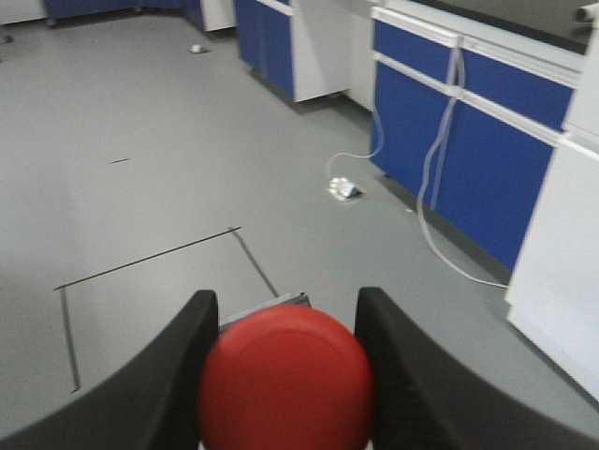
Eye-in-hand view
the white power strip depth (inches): 74
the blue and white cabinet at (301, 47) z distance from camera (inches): 89
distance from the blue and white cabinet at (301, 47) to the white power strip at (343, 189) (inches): 32
